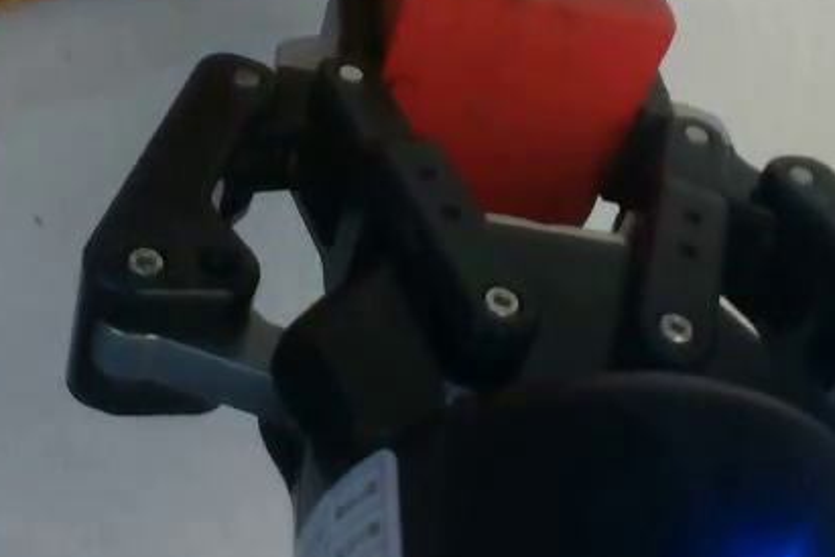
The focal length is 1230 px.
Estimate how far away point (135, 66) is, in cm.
40.6
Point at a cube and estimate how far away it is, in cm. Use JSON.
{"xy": [519, 64], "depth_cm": 19.8}
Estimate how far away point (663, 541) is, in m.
0.107
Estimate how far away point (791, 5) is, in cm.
42.2
